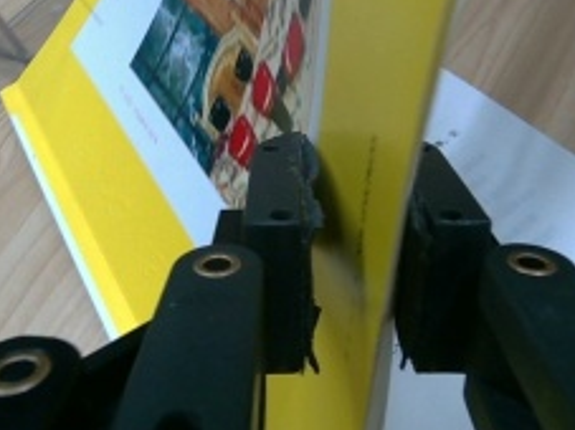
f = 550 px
Q1. Is point (434, 256) nearer the camera than point (69, 77), or is it the reverse?
A1. point (434, 256)

Q2. Not the pixel distance, the real one: how far is point (434, 256) from point (94, 211) (cm)? A rough figure will do. Don't use digits.
A2. sixteen centimetres

Q3. Camera-wise, point (480, 155) or point (26, 178), which is closer?
A3. point (480, 155)

Q4. At what distance from the camera does point (135, 289) appear (cm)? A rough figure will do. Don't use digits.
A4. eighteen centimetres

Q5. How far away from the viewer does point (561, 39) sit (cm)? A rough figure will do. Don't use digits.
A5. twenty-one centimetres

Q6. depth from camera for point (94, 211)
Measure in cm. A rough figure will do. Don't use digits.
A6. twenty-one centimetres

